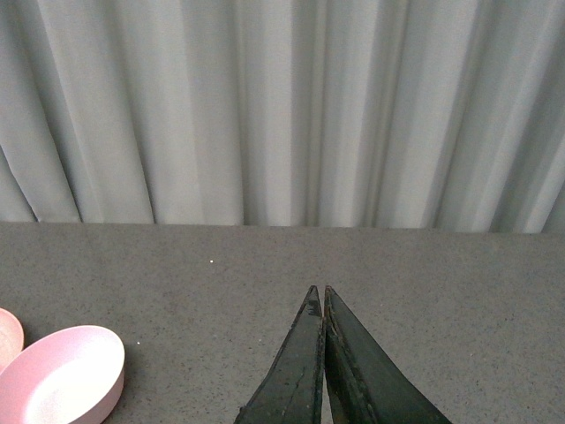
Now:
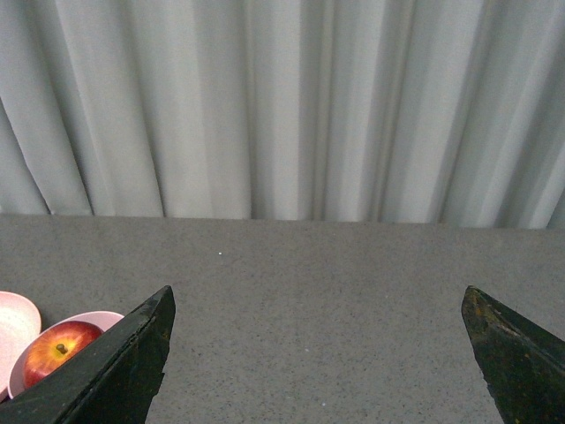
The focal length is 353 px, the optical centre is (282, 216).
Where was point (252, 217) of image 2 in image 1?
[245, 223]
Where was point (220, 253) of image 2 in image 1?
[211, 262]
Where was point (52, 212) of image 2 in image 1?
[39, 219]
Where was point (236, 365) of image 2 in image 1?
[227, 379]
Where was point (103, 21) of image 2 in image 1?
[89, 24]
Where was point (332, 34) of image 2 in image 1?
[325, 37]
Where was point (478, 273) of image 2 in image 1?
[474, 279]
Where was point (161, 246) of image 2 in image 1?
[151, 253]
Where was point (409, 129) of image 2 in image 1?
[403, 133]
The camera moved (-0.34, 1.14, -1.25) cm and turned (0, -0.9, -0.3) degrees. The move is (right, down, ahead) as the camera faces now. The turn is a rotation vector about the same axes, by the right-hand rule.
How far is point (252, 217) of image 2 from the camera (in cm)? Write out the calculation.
Match in image 1: (245, 223)
Lens distortion: small
Corrected for the turn = (245, 223) rotated by (0, 0.9, 0.3) degrees = (251, 223)
Parallax in y = 223 - 217 = 6 px, too small to triangulate
Estimated depth: about 73.6 cm
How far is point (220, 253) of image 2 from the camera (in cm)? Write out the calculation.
Match in image 1: (211, 262)
Lens distortion: small
Corrected for the turn = (211, 262) rotated by (0, 0.9, 0.3) degrees = (217, 262)
Parallax in y = 262 - 253 = 9 px, too small to triangulate
Estimated depth: about 60.9 cm
